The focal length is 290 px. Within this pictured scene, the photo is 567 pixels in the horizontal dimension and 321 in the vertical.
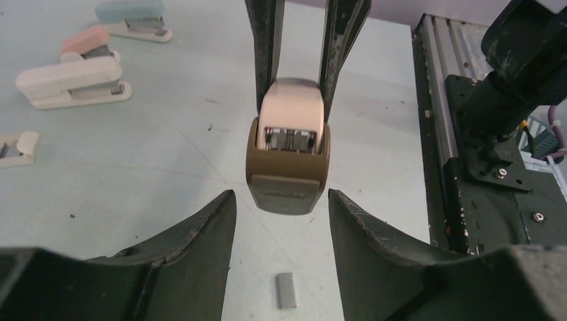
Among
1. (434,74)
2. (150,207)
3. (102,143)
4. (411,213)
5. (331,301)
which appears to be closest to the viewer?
(331,301)

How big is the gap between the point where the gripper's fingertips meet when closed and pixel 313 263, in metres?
0.126

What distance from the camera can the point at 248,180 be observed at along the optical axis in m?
0.098

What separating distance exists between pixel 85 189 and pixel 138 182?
4.8 cm

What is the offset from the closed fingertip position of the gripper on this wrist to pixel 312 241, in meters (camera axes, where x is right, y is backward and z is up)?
(0.027, -0.112, -0.055)

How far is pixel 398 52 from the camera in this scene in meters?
0.475

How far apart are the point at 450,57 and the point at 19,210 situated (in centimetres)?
60.3

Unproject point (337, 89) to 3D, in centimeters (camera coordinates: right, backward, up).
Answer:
(7.3, -40.2, 10.1)

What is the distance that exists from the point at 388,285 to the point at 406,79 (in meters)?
0.425

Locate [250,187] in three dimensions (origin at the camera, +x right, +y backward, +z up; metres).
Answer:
(-0.012, -0.102, -0.009)

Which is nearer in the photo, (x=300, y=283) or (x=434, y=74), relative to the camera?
(x=300, y=283)

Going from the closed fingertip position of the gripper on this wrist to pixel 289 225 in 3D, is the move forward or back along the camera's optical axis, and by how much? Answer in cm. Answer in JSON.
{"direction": "forward", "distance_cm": 12.0}

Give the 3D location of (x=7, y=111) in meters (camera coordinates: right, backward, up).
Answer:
(-0.317, -0.325, 0.057)

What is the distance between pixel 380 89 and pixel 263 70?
32.8 cm

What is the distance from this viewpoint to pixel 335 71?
0.120 m

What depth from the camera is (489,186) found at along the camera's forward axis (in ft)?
1.028

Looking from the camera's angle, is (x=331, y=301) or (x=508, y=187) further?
(x=508, y=187)

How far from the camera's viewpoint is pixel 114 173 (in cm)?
28.8

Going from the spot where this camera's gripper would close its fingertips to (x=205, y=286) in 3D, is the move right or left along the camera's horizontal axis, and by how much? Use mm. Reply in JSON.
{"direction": "left", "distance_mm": 24}

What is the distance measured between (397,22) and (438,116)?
0.299m

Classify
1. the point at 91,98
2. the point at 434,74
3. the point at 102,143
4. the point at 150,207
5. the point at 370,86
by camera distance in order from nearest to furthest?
the point at 150,207, the point at 102,143, the point at 91,98, the point at 370,86, the point at 434,74

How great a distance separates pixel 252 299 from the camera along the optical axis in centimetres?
22.7

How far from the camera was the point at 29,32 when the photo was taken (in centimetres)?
42.1

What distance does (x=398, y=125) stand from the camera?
36.7 centimetres

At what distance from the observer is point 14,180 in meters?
0.273

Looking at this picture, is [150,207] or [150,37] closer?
[150,207]

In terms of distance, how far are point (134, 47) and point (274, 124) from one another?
0.423 meters
